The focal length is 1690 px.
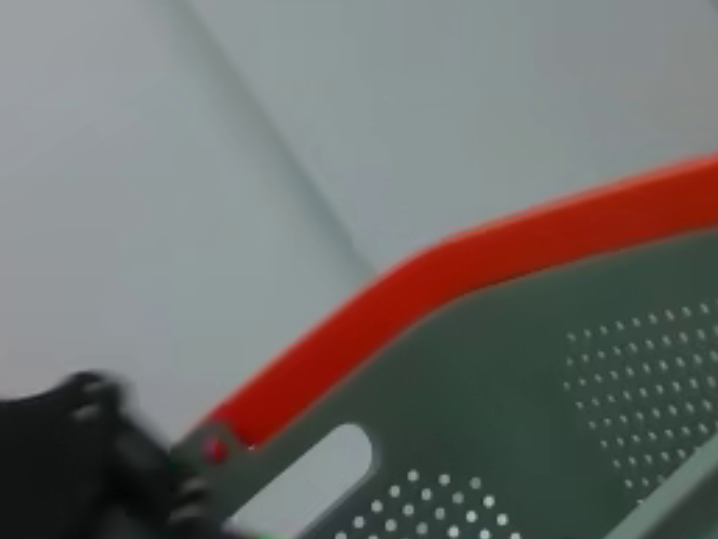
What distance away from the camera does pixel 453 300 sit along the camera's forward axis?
68.5 cm

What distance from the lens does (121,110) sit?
0.917 meters

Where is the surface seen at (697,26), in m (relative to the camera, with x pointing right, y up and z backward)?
(0.125, 0.090, -0.617)

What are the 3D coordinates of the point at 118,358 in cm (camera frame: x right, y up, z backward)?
(-12.6, -4.7, -91.9)

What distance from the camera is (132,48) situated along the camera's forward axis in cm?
91.8

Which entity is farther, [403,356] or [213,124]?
[213,124]

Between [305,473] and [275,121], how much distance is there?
0.681 feet

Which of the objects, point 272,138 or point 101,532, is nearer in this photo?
point 101,532

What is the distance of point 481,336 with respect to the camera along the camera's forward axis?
2.236ft

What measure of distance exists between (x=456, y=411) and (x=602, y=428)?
0.061 meters

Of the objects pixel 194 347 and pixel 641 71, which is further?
pixel 194 347

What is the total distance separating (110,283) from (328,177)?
5.00 inches

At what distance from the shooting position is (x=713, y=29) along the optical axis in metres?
0.611

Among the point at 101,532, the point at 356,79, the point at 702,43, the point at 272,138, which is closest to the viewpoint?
the point at 101,532

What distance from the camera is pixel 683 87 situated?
64.5 centimetres

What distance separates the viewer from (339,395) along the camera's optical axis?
68.0cm

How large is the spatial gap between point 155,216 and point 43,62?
0.324 feet

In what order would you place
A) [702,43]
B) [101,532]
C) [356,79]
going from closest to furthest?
1. [101,532]
2. [702,43]
3. [356,79]

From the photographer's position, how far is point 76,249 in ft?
2.982

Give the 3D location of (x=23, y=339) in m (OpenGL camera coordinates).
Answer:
(-0.170, -0.035, -0.899)

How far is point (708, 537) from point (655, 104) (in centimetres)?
34.2

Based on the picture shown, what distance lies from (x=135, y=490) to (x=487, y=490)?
0.808ft

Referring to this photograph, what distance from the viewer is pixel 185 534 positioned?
1.585 feet
